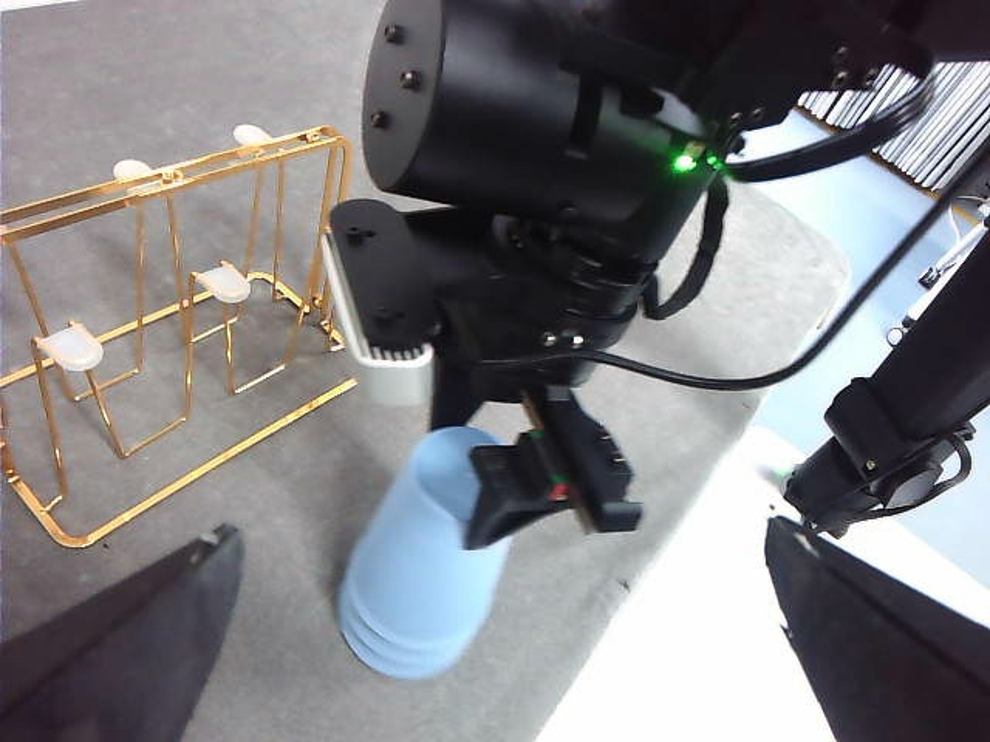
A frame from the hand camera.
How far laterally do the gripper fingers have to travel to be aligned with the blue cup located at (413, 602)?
4.8 centimeters to the left.
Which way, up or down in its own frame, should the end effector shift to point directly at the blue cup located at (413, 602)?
Down.
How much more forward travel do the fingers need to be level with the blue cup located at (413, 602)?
Roughly 18.5 centimeters.
